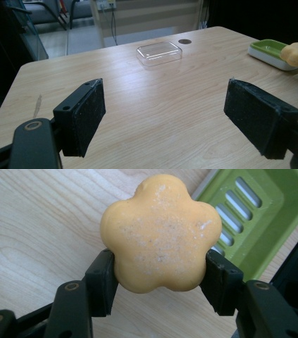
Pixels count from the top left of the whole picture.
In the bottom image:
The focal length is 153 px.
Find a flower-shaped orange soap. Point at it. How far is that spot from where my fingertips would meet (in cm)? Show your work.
Where the fingertips would meet: at (160, 262), depth ≈ 11.2 cm
Flower-shaped orange soap: at (160, 234), depth ≈ 7.1 cm
Forward = object depth − fingertip depth = 7.1 − 11.2 = -4.1 cm
Right of the fingertips ≈ -0.4 cm
Down from the fingertips ≈ -1.5 cm
Total distance = √(forward² + right² + down²) = √((-4.1)² + (-0.4)² + (-1.5)²) = 4.4 cm
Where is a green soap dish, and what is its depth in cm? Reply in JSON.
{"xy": [267, 215], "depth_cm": 16.8}
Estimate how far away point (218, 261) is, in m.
0.080
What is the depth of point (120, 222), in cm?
6.9
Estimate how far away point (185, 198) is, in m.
0.072
